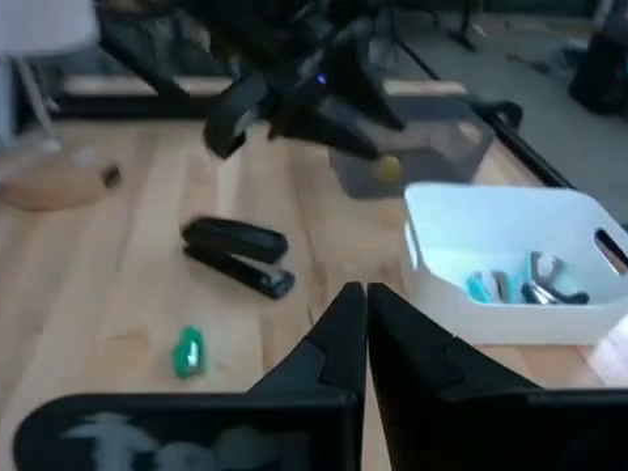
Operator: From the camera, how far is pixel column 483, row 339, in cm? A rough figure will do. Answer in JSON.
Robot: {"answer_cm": 36}
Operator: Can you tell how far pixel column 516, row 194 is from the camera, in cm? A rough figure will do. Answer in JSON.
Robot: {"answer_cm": 42}
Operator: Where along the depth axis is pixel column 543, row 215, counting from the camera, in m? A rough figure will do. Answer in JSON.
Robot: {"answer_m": 0.43}
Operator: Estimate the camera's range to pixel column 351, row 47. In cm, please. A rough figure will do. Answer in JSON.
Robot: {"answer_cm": 30}
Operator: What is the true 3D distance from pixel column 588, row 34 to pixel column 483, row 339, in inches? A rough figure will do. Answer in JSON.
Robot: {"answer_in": 213}
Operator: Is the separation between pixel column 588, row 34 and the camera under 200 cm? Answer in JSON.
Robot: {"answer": false}
